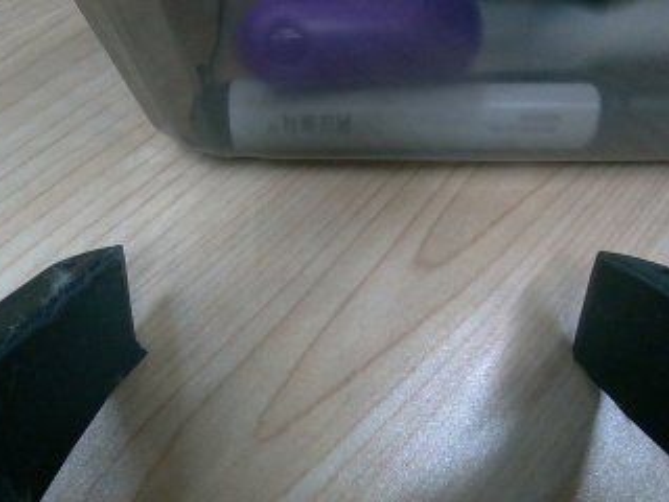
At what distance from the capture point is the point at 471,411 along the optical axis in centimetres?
9.3

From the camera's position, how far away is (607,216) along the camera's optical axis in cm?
11.5

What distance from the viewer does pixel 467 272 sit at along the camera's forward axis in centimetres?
10.6

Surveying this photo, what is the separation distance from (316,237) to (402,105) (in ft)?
0.115

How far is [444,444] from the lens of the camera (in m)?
0.090

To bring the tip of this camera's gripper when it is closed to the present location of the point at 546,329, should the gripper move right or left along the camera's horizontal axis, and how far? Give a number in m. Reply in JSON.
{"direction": "right", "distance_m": 0.042}

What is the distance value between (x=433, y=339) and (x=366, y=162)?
0.048 metres

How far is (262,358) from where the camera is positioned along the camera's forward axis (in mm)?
95

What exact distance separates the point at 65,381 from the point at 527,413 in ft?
0.279

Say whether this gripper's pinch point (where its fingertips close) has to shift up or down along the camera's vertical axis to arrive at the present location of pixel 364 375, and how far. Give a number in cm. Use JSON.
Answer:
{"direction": "down", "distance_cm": 1.8}

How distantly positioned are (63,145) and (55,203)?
18 millimetres

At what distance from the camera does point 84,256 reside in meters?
0.077

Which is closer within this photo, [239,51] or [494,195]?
[239,51]

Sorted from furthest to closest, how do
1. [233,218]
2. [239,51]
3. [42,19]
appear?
[42,19]
[233,218]
[239,51]

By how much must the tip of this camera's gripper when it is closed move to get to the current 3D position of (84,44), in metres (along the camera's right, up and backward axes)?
(-0.077, 0.068, -0.015)

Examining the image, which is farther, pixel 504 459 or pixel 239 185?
pixel 239 185

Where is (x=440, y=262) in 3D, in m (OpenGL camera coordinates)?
(0.024, -0.003, -0.107)

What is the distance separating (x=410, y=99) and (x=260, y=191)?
41 mm

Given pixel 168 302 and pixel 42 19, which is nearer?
pixel 168 302

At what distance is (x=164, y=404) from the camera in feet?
0.296

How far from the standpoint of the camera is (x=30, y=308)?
0.199 ft

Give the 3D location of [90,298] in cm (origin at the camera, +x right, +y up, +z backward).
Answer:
(-3.9, -0.7, -7.0)

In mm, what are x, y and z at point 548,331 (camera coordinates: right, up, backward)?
(47, -18, -101)

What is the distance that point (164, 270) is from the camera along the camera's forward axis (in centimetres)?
10.2

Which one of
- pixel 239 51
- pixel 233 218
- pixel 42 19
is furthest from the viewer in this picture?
pixel 42 19

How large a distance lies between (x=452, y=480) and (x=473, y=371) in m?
0.022

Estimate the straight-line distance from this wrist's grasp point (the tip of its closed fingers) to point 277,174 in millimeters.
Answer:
33
